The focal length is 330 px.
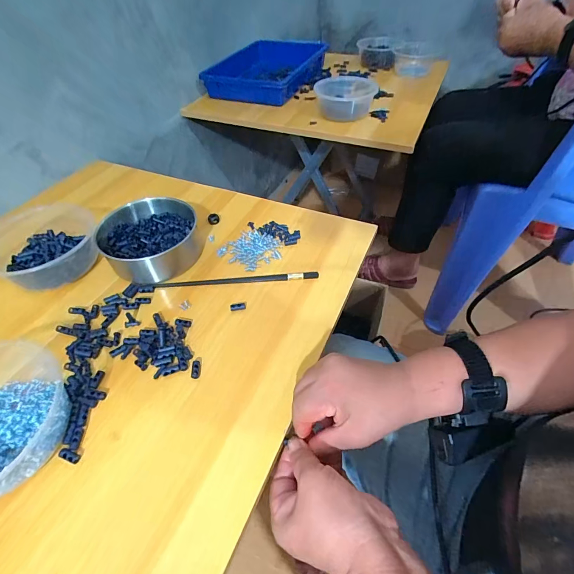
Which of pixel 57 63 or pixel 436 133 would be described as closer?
pixel 57 63

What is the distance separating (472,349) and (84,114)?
710mm

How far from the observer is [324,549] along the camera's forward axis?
21.4cm

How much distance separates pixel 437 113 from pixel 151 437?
2.683ft

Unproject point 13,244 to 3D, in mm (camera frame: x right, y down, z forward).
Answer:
(-382, -59, 459)

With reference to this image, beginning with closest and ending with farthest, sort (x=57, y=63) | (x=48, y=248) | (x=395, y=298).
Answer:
(x=48, y=248), (x=57, y=63), (x=395, y=298)

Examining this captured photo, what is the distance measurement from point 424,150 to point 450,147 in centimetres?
5.3

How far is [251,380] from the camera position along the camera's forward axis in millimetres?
350

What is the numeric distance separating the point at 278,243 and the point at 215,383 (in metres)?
0.217

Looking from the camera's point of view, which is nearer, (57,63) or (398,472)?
(398,472)

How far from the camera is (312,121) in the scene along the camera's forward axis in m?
0.710

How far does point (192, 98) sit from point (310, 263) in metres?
0.638

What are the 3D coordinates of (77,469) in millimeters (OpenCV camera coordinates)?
(-185, 161, 291)

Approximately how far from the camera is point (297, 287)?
1.380 feet

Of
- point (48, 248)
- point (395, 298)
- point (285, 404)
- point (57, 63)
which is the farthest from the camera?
point (395, 298)

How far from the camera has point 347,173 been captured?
120.0cm

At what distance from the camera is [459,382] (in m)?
0.270

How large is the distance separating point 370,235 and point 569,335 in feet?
0.894

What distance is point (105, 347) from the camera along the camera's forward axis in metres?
0.365

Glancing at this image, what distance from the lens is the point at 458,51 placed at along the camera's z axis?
3.826ft

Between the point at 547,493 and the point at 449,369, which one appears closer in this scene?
the point at 547,493

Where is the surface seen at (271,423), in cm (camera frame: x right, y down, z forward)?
(-1.5, 13.5, 32.4)

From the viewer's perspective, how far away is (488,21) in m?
1.169
